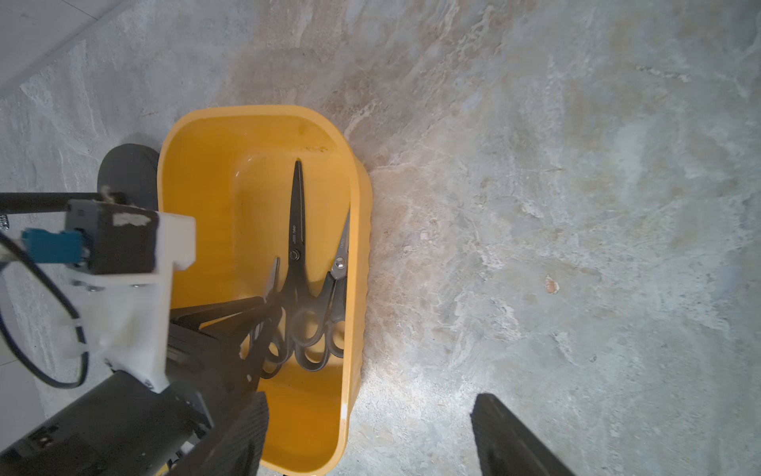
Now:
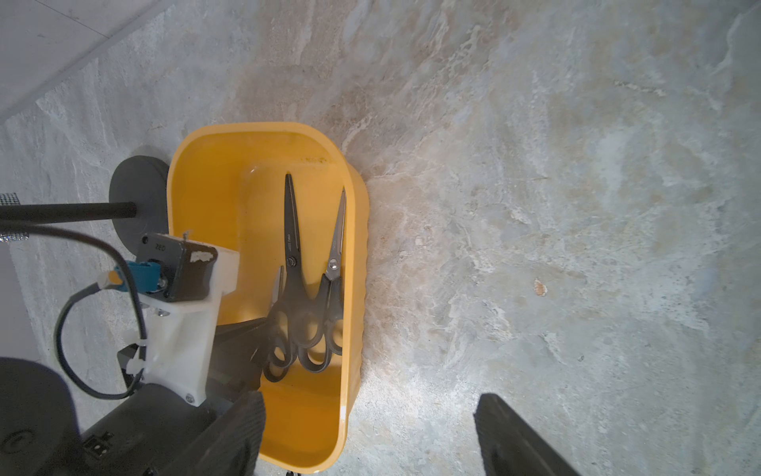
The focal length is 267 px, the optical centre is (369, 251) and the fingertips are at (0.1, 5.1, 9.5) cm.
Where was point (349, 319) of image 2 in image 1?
[351, 316]
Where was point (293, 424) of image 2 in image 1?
[288, 425]
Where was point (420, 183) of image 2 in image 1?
[426, 174]
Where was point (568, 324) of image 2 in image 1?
[581, 323]
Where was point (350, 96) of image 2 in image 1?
[353, 81]
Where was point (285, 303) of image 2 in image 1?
[286, 299]
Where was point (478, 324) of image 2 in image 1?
[485, 322]
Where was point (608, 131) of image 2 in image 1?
[628, 119]
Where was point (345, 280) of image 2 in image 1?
[348, 276]
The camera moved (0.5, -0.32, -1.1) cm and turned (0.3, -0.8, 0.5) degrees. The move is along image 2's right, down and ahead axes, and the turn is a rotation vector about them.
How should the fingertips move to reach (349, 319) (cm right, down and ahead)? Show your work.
In image 1: (351, 316)
Lens distortion: small
With the camera's turn undone = (351, 316) rotated by (-0.3, 0.8, -0.5) degrees = (355, 318)
Shift in x = 355 - 349 = 6 px, too small to triangulate
Depth ≈ 18.1 cm
Right of the camera ≈ -1.3 cm
Down from the camera ≈ 4.2 cm
From the fingertips = (right, down, depth) - fingertips = (-1.3, 4.2, 18.1) - (0.1, 5.1, 9.5) = (-1.4, -0.9, 8.6) cm
Between the fingers? no
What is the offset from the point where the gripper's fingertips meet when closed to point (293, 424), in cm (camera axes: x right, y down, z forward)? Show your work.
In image 1: (288, 425)
Lens distortion: small
With the camera's turn undone = (288, 425) rotated by (-0.3, 0.8, -0.5) degrees = (293, 427)
Shift in y = 427 - 424 = 3 px, too small to triangulate
Depth ≈ 26.2 cm
Right of the camera ≈ -7.3 cm
Down from the camera ≈ 15.7 cm
From the fingertips = (right, down, depth) - fingertips = (-7.3, 15.7, 26.2) - (0.1, 5.1, 9.5) = (-7.4, 10.6, 16.7) cm
Between the fingers? no
